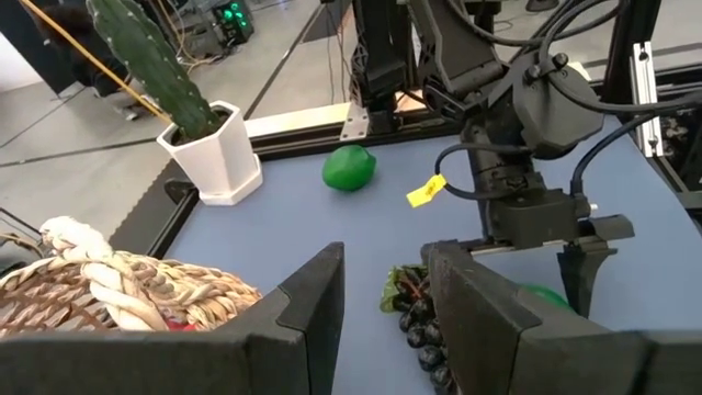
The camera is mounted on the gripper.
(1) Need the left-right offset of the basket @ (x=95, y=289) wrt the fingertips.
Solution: left 80 millimeters
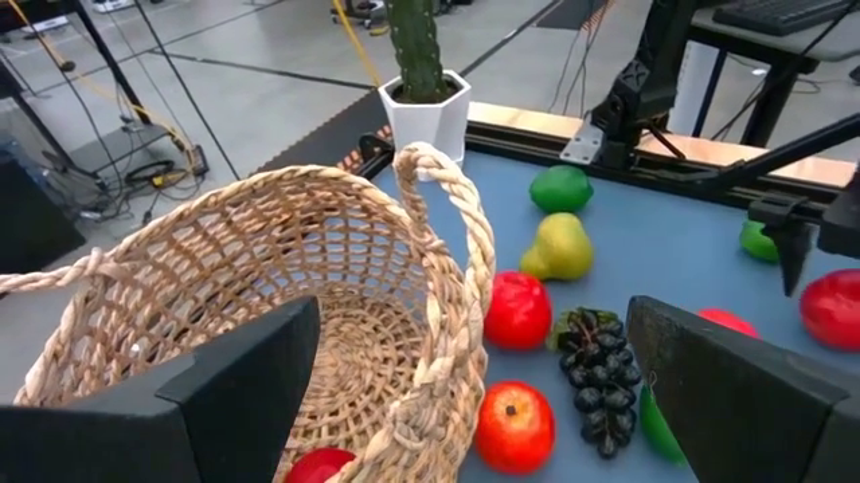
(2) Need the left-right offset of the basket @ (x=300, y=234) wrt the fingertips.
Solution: left 155 millimeters
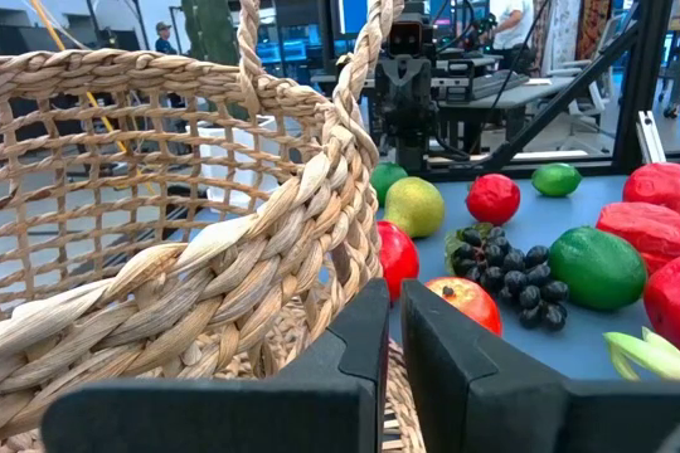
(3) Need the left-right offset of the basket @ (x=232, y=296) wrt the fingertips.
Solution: left 45 millimeters
